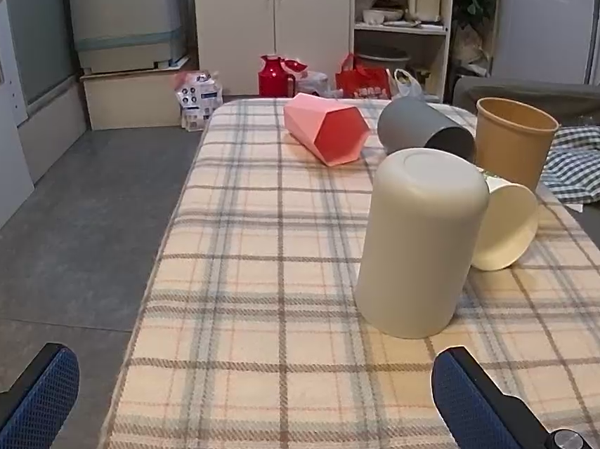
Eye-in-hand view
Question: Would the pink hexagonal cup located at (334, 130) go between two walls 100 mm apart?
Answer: yes

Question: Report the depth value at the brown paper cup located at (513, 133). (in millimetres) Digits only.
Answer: 334

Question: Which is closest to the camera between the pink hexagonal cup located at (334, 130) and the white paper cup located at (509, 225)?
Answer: white paper cup

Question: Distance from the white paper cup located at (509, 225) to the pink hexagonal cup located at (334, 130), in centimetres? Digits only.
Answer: 20.6

